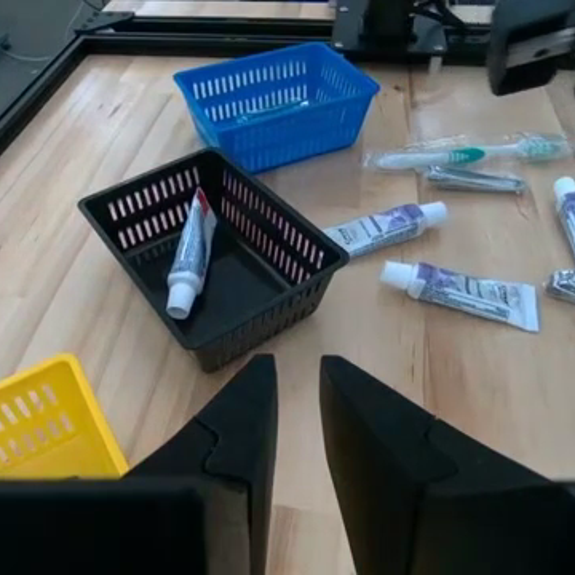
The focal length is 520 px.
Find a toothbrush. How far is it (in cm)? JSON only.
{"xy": [537, 149], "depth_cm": 44.6}
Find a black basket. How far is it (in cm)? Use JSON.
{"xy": [273, 264], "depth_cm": 36.6}
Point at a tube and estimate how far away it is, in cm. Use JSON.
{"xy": [494, 301], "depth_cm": 33.5}
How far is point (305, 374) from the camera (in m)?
0.312
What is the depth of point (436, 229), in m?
0.396
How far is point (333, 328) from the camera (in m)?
0.335
